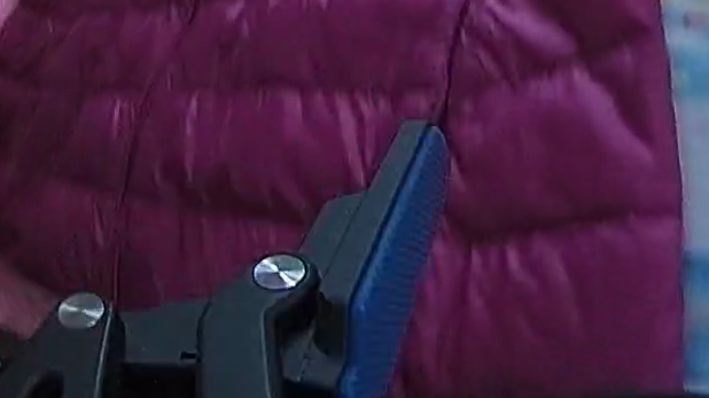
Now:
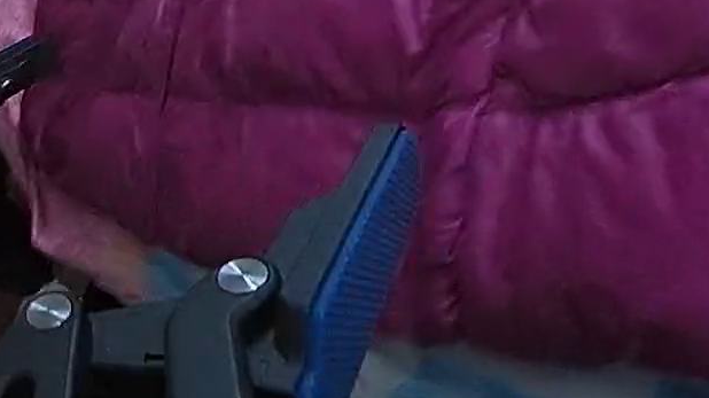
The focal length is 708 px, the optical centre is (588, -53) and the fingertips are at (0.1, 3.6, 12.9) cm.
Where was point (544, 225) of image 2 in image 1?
[478, 332]
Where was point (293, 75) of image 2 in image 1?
[253, 196]
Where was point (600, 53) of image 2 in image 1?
[520, 200]
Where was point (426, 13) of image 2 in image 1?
[371, 153]
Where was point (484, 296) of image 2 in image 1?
[430, 385]
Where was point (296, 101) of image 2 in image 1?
[257, 218]
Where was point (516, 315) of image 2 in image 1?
out of view
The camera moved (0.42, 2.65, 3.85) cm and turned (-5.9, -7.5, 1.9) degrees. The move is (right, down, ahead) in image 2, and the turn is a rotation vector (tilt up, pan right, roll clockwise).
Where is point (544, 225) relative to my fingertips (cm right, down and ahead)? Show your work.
Match in image 1: (478, 332)
Lens distortion: too large to triangulate
Depth by eye ≈ 11.8 cm
Right of the camera ≈ -0.8 cm
Down from the camera ≈ 4.9 cm
From the fingertips = (right, down, depth) − fingertips = (-0.8, 4.9, 11.8) − (0.1, 3.6, 12.9) = (-0.9, 1.3, -1.1) cm
If I closed now, would that point be between the fingertips? yes
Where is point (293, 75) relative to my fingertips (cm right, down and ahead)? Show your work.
Match in image 1: (253, 196)
Lens distortion: too large to triangulate
Depth by eye ≈ 16.7 cm
Right of the camera ≈ -7.5 cm
Down from the camera ≈ 3.2 cm
From the fingertips = (right, down, depth) − fingertips = (-7.5, 3.2, 16.7) − (0.1, 3.6, 12.9) = (-7.6, -0.4, 3.8) cm
If I closed now, would that point be between the fingertips? no
